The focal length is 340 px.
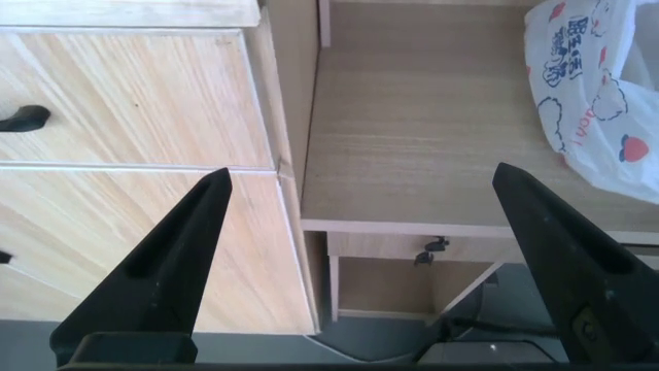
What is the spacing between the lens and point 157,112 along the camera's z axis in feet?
0.763

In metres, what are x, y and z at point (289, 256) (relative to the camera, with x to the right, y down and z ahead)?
(-0.053, 0.081, 0.442)

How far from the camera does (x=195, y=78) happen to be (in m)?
0.207

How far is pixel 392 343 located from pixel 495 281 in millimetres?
382

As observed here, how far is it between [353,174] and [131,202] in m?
0.244

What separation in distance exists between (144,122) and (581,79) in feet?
1.505

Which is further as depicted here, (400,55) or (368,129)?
(400,55)

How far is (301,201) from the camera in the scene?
0.393 meters

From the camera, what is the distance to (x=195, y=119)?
23.7cm

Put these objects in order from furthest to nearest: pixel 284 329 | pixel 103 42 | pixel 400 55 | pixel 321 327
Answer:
1. pixel 321 327
2. pixel 284 329
3. pixel 400 55
4. pixel 103 42

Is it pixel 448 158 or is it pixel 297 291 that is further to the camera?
pixel 297 291

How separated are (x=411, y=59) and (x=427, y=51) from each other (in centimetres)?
3.8

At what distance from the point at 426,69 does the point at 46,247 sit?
1.953 ft

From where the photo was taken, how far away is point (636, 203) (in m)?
0.404

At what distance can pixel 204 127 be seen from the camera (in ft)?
0.798

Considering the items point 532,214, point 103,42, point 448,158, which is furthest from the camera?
point 448,158

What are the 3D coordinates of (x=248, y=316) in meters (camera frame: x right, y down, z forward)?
(-0.181, 0.273, 0.753)

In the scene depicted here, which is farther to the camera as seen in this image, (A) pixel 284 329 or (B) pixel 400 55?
(A) pixel 284 329

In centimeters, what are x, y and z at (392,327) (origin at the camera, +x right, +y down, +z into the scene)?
(18.1, 38.9, 99.4)

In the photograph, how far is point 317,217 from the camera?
1.277 ft

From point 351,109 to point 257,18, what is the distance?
31.9cm

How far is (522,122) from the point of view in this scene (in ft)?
1.556

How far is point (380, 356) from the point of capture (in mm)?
960
